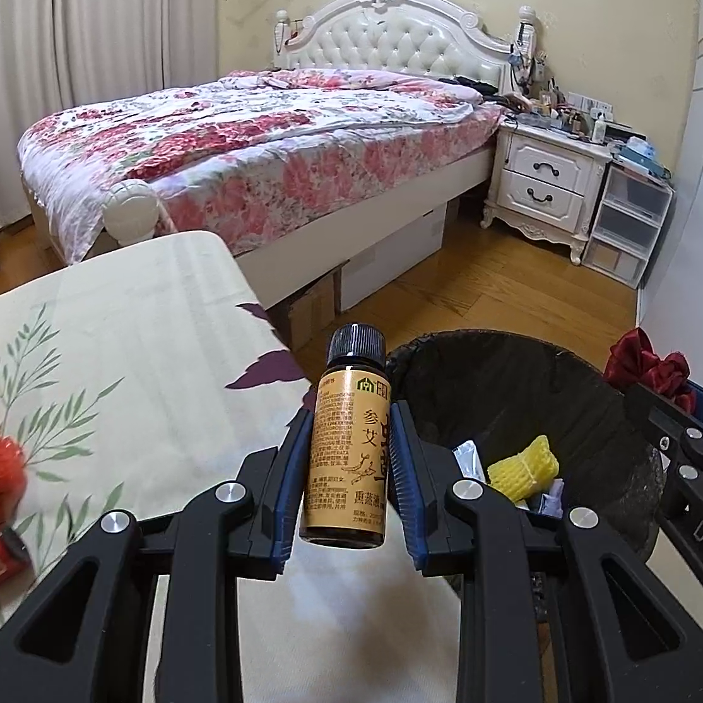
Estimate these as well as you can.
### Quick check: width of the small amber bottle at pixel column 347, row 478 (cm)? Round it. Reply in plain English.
The estimated width of the small amber bottle at pixel column 347, row 478 is 2 centimetres.

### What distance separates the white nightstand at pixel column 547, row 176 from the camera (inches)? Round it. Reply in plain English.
Relative to the camera, the white nightstand at pixel column 547, row 176 sits at a depth of 57 inches.

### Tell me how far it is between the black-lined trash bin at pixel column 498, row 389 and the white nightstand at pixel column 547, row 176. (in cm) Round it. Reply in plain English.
The black-lined trash bin at pixel column 498, row 389 and the white nightstand at pixel column 547, row 176 sit about 150 centimetres from each other.

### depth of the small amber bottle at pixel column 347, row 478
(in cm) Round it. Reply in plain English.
Relative to the camera, the small amber bottle at pixel column 347, row 478 sits at a depth of 10 centimetres.

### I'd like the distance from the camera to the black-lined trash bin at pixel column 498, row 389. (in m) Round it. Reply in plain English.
Looking through the camera, the black-lined trash bin at pixel column 498, row 389 is about 0.36 metres away.

